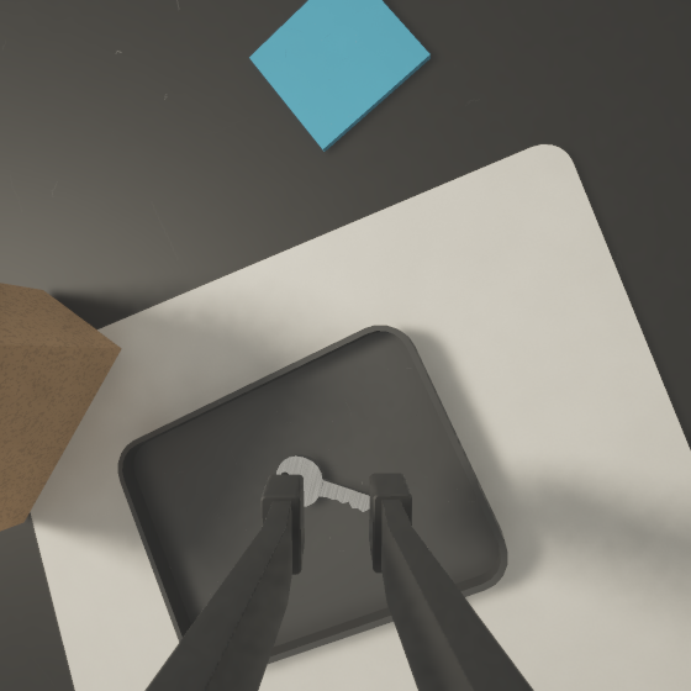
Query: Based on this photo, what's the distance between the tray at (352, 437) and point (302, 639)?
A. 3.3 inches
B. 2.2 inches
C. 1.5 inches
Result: A
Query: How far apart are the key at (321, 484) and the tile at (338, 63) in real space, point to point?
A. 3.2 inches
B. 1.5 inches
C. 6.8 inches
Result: C
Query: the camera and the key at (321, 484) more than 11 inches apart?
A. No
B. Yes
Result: A
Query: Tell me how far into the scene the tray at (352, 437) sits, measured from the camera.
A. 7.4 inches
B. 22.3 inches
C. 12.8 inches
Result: A
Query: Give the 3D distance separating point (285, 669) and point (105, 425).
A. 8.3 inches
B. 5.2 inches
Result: B
